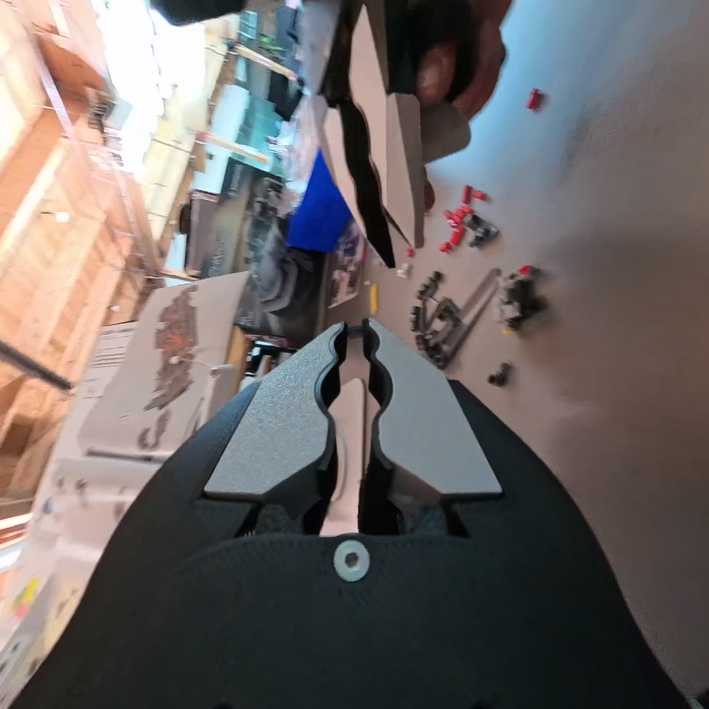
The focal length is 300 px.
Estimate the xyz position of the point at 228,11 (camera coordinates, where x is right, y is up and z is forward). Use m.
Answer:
(-0.066, 0.180, 0.156)

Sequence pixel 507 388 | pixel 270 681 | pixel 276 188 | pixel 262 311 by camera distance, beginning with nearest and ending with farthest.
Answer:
pixel 270 681 < pixel 507 388 < pixel 262 311 < pixel 276 188

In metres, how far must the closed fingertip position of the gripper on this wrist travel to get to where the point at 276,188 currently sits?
0.69

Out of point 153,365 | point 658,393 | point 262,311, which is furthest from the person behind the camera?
point 262,311

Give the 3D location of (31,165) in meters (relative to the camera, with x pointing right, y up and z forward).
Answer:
(-3.454, 2.022, 3.178)

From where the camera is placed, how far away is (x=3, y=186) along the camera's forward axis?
300.3 centimetres

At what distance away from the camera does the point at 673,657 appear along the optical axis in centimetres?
10.3

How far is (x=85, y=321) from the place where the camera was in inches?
195.46

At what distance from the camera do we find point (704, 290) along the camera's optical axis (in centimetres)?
11.2

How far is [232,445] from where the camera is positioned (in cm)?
7.4

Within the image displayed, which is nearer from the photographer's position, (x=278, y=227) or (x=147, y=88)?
(x=278, y=227)

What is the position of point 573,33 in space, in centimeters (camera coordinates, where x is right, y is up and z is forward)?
(13.7, 20.1, 18.7)

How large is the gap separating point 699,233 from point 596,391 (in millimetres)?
72

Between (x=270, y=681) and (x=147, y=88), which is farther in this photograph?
(x=147, y=88)

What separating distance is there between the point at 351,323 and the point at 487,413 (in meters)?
0.40

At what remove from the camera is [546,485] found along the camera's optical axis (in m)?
0.07

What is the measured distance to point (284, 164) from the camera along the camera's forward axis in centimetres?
63.1

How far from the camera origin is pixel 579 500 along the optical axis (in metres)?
0.14

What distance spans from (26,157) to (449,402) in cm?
515.5

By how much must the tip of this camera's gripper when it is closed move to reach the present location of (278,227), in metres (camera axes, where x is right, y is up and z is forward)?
(-0.175, 0.279, 0.537)

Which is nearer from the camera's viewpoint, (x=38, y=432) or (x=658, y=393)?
(x=658, y=393)

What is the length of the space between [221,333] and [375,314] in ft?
0.65

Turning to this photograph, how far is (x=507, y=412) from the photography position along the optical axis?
0.593 ft

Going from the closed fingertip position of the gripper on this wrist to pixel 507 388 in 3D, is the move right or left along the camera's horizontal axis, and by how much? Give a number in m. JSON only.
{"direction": "right", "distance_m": 0.095}

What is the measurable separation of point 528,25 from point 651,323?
25.6cm

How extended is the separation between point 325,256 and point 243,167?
0.27 m

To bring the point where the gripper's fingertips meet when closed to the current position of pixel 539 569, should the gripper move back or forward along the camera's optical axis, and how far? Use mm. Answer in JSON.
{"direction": "back", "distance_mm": 100}
